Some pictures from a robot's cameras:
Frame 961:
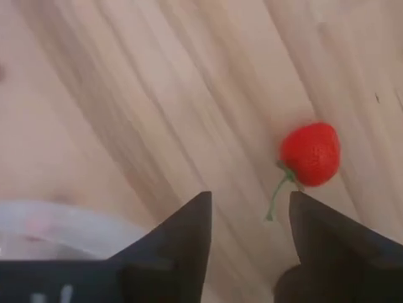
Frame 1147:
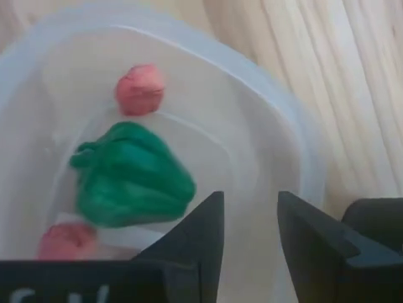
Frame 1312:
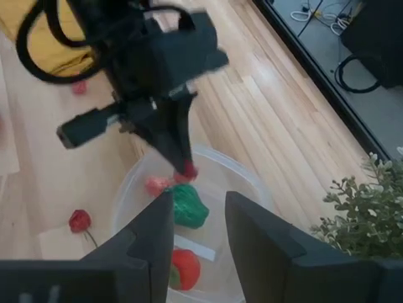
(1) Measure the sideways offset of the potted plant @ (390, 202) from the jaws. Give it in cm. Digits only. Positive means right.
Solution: +17.2
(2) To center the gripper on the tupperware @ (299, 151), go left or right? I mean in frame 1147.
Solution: right
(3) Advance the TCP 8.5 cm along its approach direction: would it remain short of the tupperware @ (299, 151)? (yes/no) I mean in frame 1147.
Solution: Yes
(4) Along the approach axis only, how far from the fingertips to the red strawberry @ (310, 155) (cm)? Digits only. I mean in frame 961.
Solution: 6.0
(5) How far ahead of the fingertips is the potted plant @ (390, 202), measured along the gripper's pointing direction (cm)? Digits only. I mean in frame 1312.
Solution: 11.0
